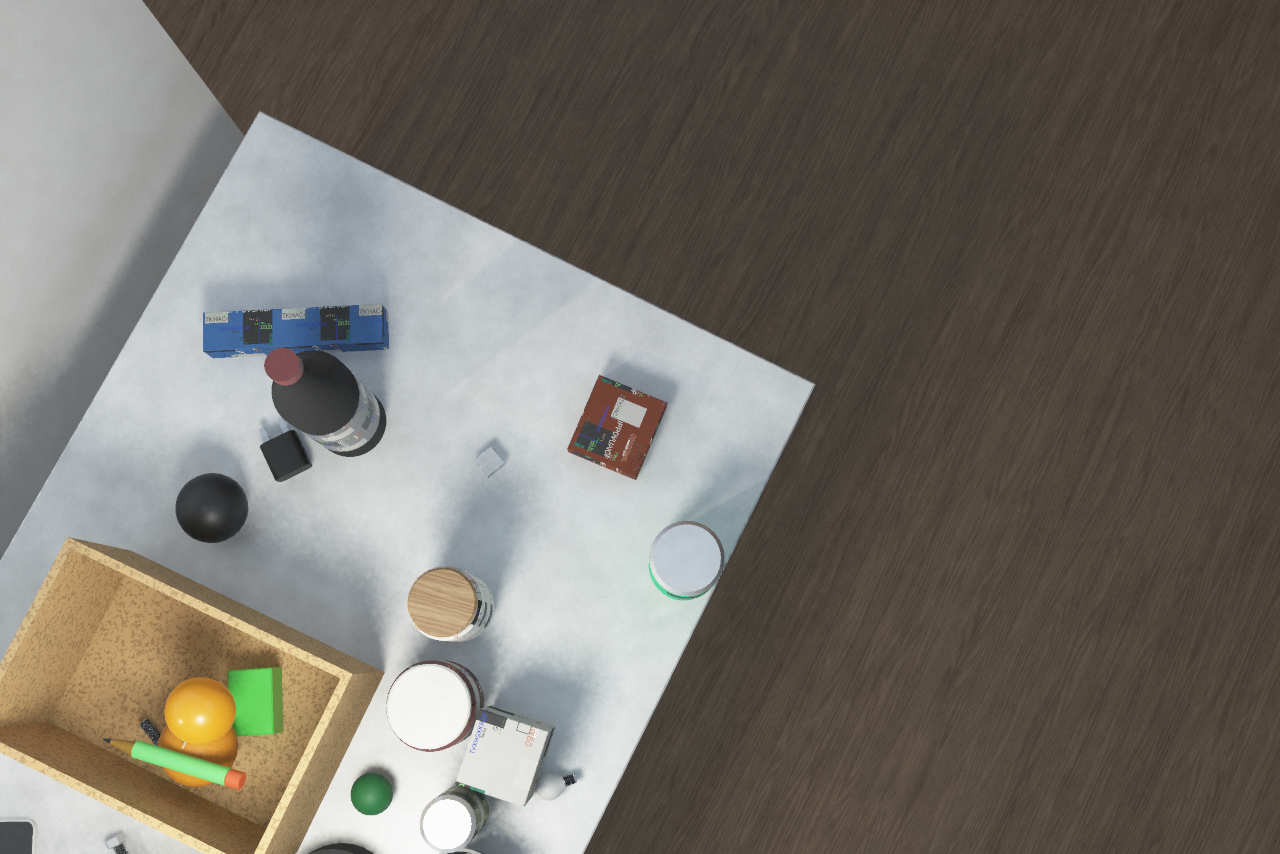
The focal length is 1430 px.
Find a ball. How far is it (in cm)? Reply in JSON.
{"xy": [211, 508], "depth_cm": 144.4}
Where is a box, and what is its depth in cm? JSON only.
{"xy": [505, 755], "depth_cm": 135.8}
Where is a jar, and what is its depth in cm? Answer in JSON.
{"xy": [450, 604], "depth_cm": 135.8}
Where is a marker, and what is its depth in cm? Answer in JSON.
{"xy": [181, 762], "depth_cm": 134.8}
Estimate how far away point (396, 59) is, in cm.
223.5
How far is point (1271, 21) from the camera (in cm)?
224.5
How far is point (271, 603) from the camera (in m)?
1.500
